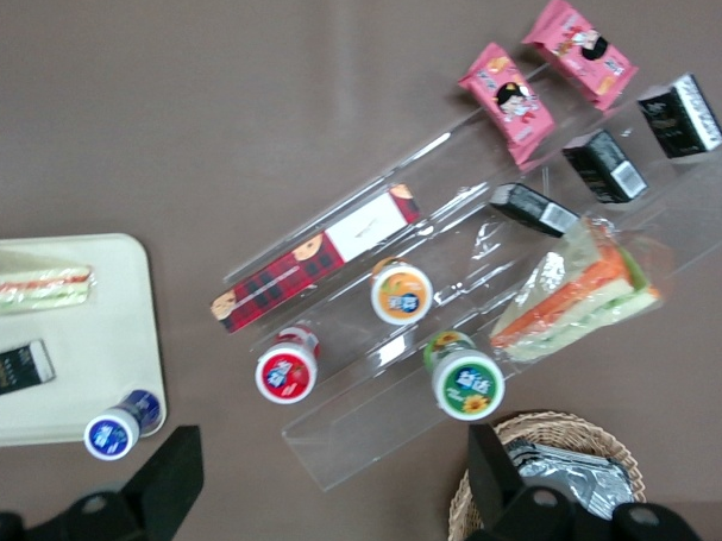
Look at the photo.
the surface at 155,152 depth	563 millimetres
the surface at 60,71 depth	550 millimetres
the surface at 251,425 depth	609 millimetres
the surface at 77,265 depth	577 millimetres
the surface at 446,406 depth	365 millimetres
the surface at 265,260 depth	578 millimetres
